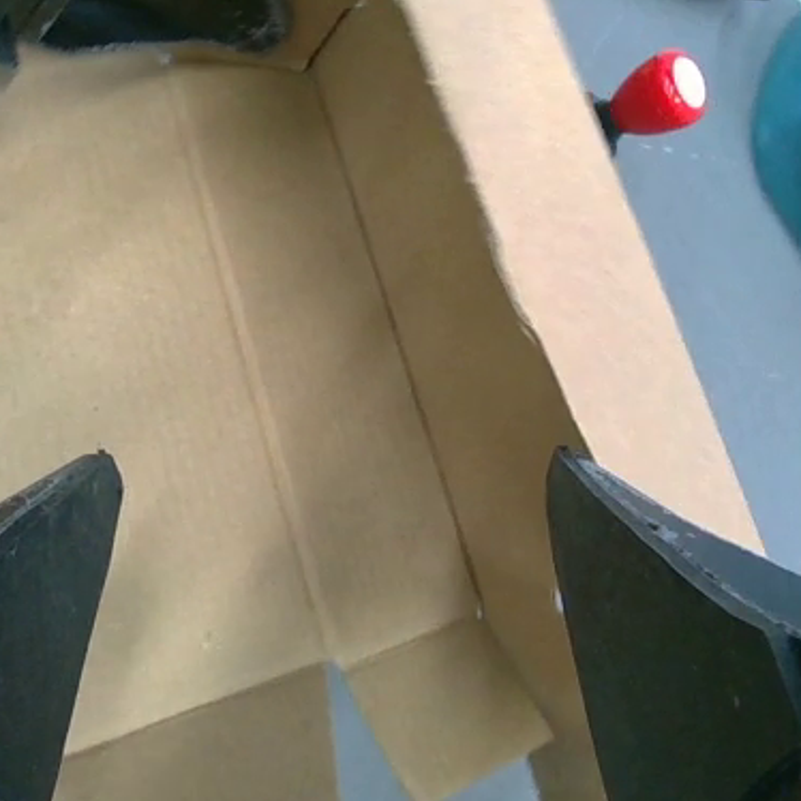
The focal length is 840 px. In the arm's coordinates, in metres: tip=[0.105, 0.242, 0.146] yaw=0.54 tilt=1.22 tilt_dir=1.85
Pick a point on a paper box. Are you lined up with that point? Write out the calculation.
Paper box: at (326, 281)
Spot straight below the gripper: (133, 510)
Gap right in the image ≈ 0.050 m
Gap up in the image ≈ 0.070 m
Image right, in the arm's axes = (cos(yaw), sin(yaw)) = (cos(0.54), sin(0.54)) = (0.858, 0.514)
Image up, in the arm's axes = (-sin(yaw), cos(yaw)) = (-0.514, 0.858)
Move = gap right × image right + gap up × image up = 0.050 × (0.858, 0.514) + 0.070 × (-0.514, 0.858) = (0.007, 0.086) m
Goal = tip + move = (0.105, 0.242) + (0.007, 0.086) = (0.112, 0.328) m
Length of the move = √(0.007² + 0.086²) = 0.086 m
Lined up (within 0.02 m)? 0.086 ≥ 0.02, so no
